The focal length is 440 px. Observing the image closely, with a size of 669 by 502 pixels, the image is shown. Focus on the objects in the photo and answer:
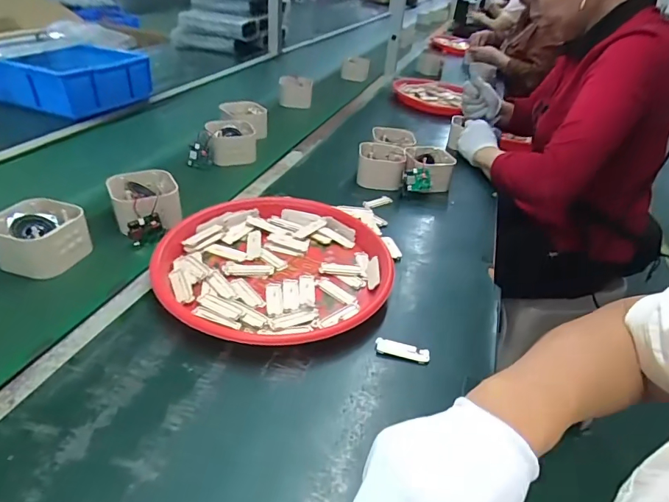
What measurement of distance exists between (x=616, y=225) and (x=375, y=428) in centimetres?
77.6

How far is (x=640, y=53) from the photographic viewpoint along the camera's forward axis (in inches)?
28.98

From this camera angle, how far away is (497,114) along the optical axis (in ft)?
3.419

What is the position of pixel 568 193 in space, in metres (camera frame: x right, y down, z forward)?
(0.458, -0.111, 0.827)

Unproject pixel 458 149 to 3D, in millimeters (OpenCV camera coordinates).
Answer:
(280, -228, 972)

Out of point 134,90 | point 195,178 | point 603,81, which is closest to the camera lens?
point 603,81

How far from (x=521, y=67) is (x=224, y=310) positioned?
1.745 metres

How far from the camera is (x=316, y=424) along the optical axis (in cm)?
40.7

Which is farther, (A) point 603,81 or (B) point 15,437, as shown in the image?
(A) point 603,81

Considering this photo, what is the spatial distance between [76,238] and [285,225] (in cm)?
26.6

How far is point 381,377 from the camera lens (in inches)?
18.01

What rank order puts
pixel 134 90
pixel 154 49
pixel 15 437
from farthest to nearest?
pixel 154 49 → pixel 134 90 → pixel 15 437

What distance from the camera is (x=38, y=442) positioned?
375mm

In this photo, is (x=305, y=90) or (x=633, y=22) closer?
(x=633, y=22)

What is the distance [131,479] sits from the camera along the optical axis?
35.5 cm

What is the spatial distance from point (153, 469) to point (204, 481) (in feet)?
0.142

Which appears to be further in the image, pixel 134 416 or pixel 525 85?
pixel 525 85

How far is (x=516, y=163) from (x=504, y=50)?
4.283 ft

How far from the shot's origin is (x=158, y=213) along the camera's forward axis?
0.626m

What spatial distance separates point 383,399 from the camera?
0.435m

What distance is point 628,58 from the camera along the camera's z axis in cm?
73.8

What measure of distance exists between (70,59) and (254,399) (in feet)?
3.382

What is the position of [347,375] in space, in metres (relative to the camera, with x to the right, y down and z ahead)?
(0.014, 0.131, 0.456)
